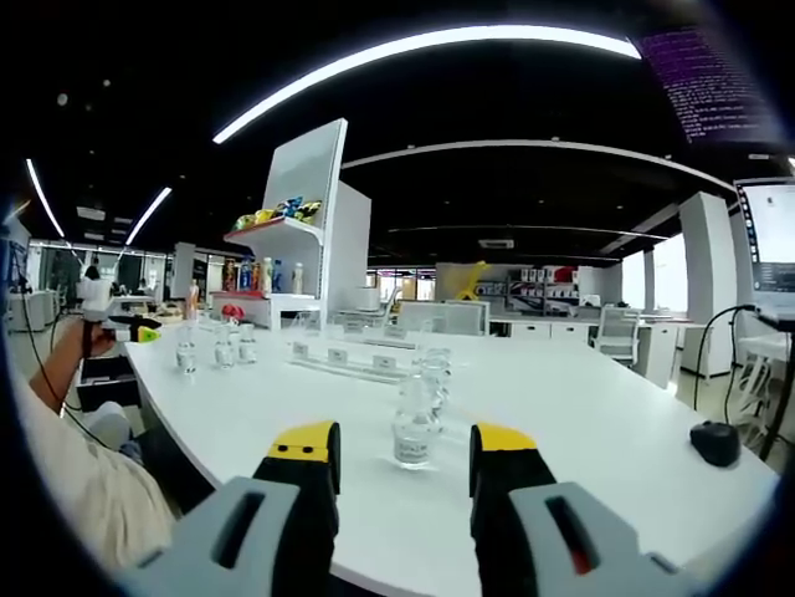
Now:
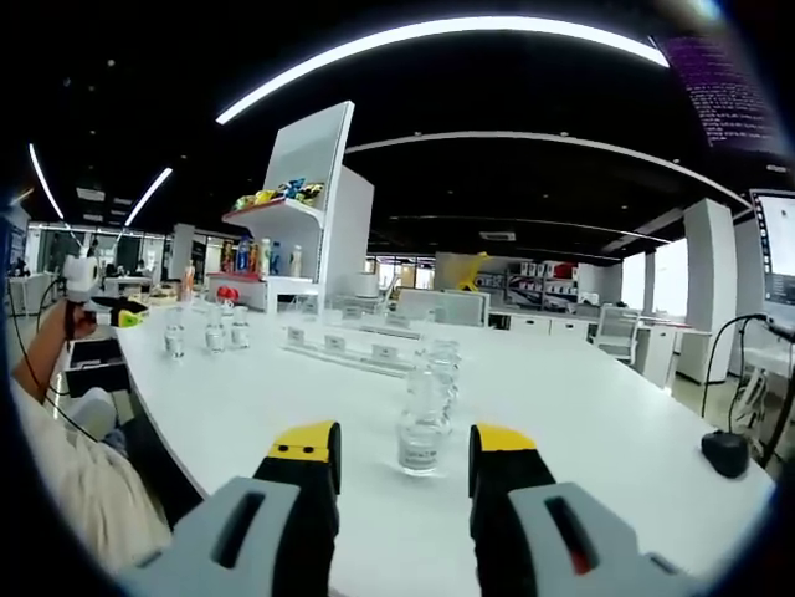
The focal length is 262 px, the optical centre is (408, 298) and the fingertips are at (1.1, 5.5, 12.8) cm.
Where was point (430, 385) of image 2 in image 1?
[419, 387]
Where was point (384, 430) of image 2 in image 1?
[383, 432]
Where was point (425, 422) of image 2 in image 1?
[418, 421]
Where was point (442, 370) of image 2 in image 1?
[432, 373]
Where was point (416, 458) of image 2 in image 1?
[409, 452]
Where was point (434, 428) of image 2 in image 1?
[425, 426]
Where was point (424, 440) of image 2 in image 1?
[416, 436]
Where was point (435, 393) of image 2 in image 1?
[424, 394]
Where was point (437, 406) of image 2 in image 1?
[427, 405]
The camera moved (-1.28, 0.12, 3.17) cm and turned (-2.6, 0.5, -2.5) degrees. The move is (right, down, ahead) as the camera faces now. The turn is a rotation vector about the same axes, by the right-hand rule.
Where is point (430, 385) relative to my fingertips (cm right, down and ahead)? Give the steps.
Match in image 1: (419, 387)
Lens distortion: small
With the camera's turn undone = (419, 387) rotated by (2.6, -0.5, 2.5) degrees = (413, 374)
Disparity in x = 413 - 430 = -17 px
Pixels from centre = 413 - 408 = 5 px
Depth = (focal length * move right - pixels from centre * move ahead) / disparity = (262 * (-1.28) - 5 * 3.17) / (-17) = (-335.36 - 15.85) / (-17) = -351.21 / (-17) = 20.7 cm
Right of the camera ~ 1.8 cm
Down from the camera ~ 7.1 cm
Offset = (right, down, depth) - fingertips = (1.8, 7.1, 20.7) - (1.1, 5.5, 12.8) = (0.7, 1.6, 7.9) cm
Would the fingertips close on that exact spot? no
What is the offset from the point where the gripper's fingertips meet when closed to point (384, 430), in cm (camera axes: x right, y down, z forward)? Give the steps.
Match in image 1: (383, 432)
Lens distortion: too large to triangulate
Depth by eye ~ 26.7 cm
Right of the camera ~ -2.7 cm
Down from the camera ~ 14.8 cm
Offset = (right, down, depth) - fingertips = (-2.7, 14.8, 26.7) - (1.1, 5.5, 12.8) = (-3.8, 9.3, 13.9) cm
Would the fingertips close on that exact spot? no
